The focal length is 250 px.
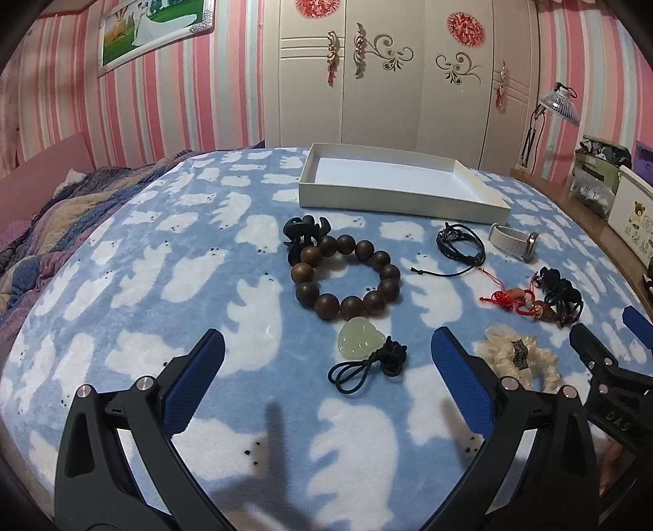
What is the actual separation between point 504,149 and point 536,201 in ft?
3.090

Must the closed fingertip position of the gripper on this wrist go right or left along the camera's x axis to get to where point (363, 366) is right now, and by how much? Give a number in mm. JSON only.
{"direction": "right", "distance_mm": 26}

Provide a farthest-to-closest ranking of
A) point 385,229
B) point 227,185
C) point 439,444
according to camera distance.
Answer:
point 227,185 → point 385,229 → point 439,444

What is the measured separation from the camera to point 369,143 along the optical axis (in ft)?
3.941

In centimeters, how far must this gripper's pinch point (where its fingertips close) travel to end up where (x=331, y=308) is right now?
6.5

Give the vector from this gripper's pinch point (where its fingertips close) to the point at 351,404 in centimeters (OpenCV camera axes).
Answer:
(1.6, 5.7, 1.3)

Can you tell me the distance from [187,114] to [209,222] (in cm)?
199.6

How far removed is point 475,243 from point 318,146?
384 mm

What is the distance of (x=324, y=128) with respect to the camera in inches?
46.49

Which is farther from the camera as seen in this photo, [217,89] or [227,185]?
[217,89]

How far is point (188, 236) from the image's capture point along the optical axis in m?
0.281

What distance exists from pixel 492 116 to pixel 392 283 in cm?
142.0

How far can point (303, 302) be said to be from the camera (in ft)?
0.671

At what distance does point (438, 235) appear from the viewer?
284mm

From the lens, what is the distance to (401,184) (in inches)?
17.01

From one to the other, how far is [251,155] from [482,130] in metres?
1.244

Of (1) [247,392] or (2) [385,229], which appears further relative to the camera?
(2) [385,229]

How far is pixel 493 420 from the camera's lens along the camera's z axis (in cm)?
5.3

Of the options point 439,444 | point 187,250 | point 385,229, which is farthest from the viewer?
point 385,229

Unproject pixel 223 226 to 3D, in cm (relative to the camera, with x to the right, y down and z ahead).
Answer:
(-13.1, -4.5, 30.1)

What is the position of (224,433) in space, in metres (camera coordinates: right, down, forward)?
(-0.063, 0.107, 0.121)

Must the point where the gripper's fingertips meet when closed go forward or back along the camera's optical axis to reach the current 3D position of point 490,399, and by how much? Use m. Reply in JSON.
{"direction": "back", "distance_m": 0.071}

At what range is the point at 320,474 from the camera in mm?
105

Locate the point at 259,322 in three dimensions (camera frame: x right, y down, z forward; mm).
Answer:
(-53, 49, 193)

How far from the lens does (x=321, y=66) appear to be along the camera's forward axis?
3.222 ft

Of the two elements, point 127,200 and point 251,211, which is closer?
point 251,211

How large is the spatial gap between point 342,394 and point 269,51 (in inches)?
57.09
